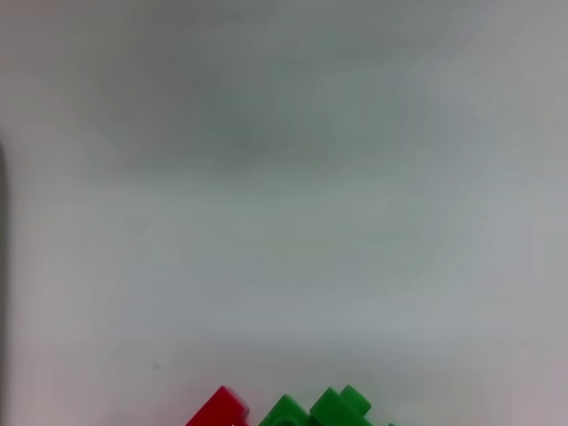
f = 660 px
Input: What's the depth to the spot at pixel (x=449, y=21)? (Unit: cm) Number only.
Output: 23.6
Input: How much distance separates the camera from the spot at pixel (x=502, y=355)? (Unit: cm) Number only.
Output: 20.2
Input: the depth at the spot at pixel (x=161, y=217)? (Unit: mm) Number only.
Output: 224
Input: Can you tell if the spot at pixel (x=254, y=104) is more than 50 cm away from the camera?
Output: Nope
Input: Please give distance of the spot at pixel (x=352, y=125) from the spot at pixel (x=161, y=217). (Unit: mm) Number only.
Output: 72
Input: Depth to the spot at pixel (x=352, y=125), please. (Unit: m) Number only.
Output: 0.228
